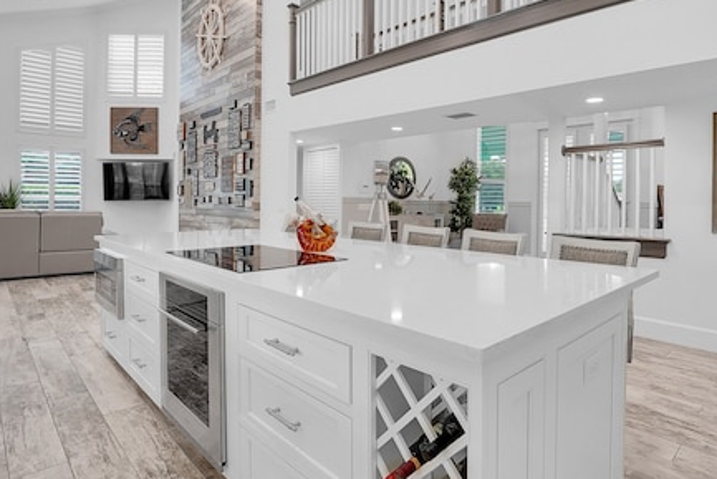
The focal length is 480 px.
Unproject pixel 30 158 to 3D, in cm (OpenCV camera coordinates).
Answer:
(-576, -150, 936)

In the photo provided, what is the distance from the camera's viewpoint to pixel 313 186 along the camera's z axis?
780 centimetres

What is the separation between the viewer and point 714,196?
3481 millimetres

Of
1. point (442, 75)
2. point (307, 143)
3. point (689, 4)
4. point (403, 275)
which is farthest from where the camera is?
point (307, 143)

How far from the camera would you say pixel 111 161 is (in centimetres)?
956

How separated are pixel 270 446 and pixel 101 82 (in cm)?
982

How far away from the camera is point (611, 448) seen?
1.59m

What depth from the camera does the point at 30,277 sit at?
23.7 feet

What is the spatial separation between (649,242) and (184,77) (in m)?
7.11

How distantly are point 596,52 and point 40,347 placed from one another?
14.7ft

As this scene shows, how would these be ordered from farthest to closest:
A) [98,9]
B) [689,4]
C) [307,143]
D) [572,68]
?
1. [98,9]
2. [307,143]
3. [572,68]
4. [689,4]

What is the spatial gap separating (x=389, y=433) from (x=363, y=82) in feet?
12.9

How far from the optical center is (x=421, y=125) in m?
5.06

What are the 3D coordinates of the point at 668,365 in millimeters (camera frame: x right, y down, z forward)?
(2204, 891, 3269)

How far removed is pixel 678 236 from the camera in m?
3.73

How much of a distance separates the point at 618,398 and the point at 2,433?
281 centimetres

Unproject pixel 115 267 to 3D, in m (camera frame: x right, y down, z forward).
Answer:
(-1.44, 0.15, 3.15)

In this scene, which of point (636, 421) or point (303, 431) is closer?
point (303, 431)

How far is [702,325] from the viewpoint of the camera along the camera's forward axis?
3.59 m

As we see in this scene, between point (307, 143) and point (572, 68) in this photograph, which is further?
point (307, 143)

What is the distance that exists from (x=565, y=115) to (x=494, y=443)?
3723 mm

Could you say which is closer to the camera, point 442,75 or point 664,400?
point 664,400

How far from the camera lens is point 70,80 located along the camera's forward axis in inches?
377
